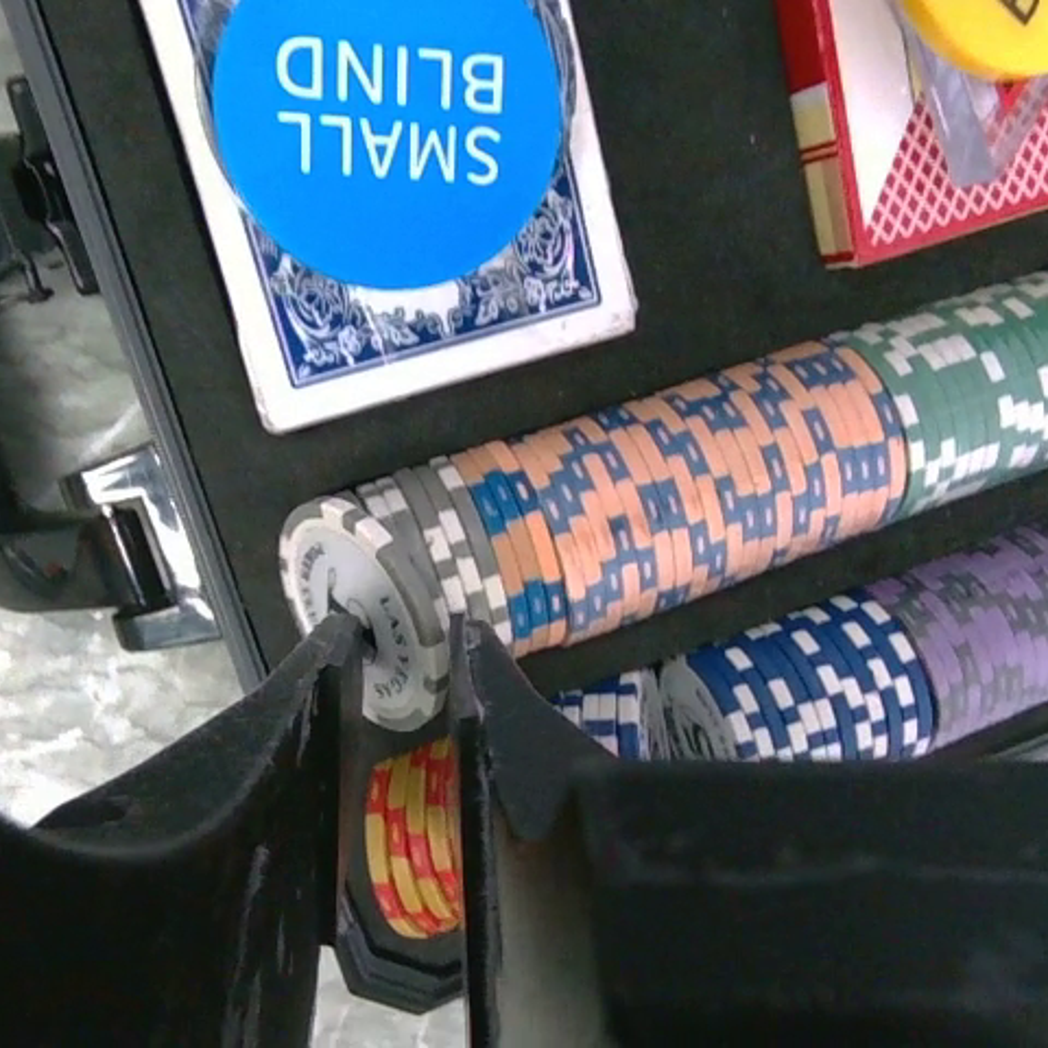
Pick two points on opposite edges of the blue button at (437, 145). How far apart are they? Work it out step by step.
Real size ≈ 4.9 cm
Edges: (217, 145), (560, 145)
Size in pixels = 560 - 217 = 343 px
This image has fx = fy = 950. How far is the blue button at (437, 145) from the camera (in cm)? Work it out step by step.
Depth = focal length * real size / size in pixels = 950 * 4.9 / 343 = 13.6 cm
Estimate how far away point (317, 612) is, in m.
0.160
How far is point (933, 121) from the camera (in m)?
0.167
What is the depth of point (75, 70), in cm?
14.3
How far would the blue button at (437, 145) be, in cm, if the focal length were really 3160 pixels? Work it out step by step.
Depth = focal length * real size / size in pixels = 3160 * 4.9 / 343 = 45.1 cm
